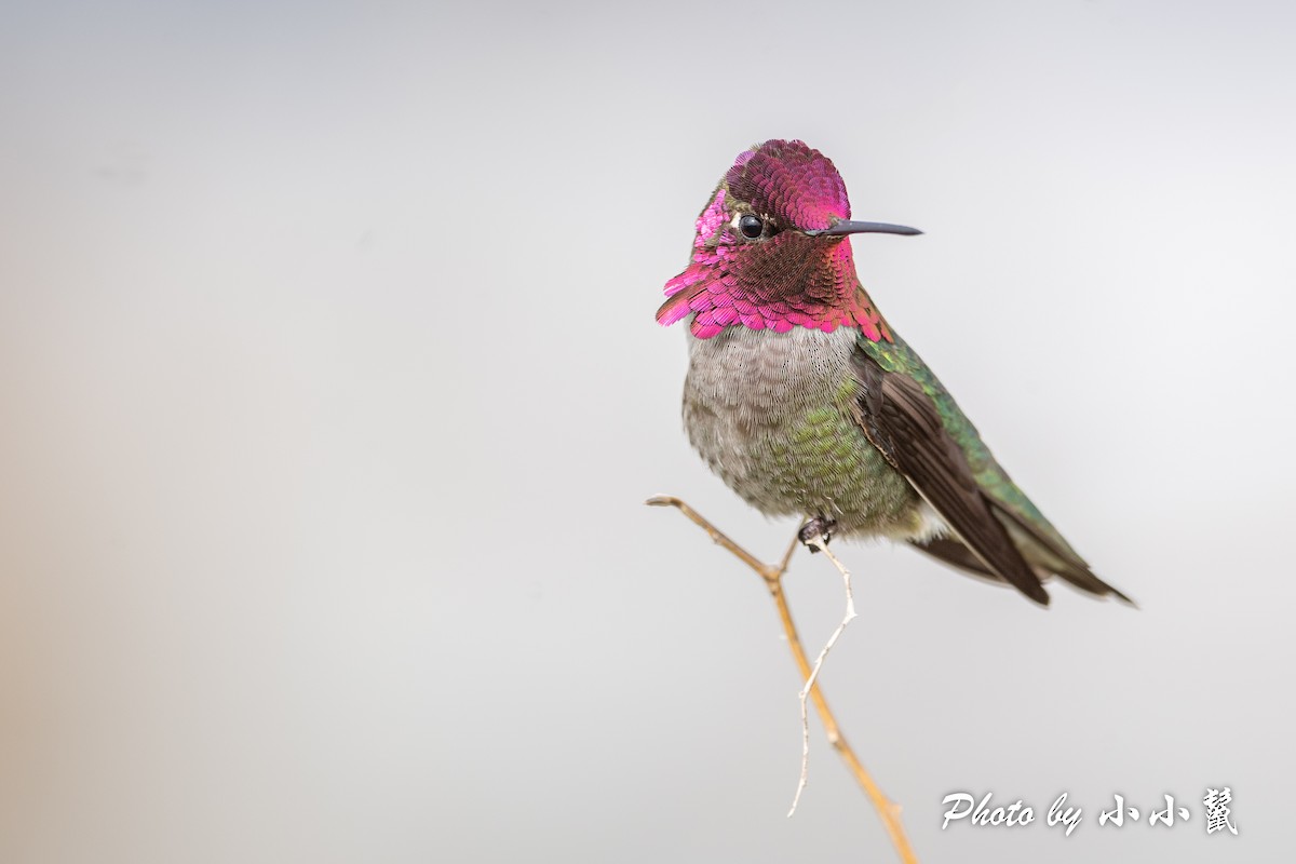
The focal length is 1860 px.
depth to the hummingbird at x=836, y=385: 0.261 m
